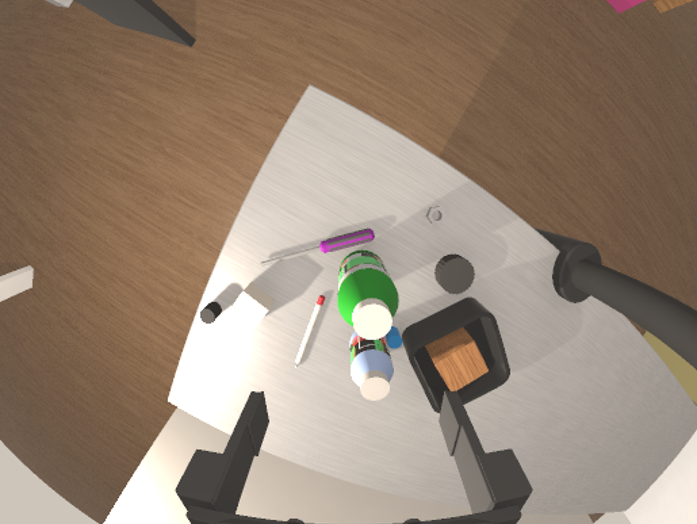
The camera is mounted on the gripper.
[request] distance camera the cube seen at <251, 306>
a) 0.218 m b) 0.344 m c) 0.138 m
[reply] b
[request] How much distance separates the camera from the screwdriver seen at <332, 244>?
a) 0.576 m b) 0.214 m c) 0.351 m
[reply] c
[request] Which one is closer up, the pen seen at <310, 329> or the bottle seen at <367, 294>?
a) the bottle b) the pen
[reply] a
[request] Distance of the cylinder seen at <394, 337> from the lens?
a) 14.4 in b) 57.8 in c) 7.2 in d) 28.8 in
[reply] a
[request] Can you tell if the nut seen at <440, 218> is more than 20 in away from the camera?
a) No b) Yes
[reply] a
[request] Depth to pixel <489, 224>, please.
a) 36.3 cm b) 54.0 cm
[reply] a
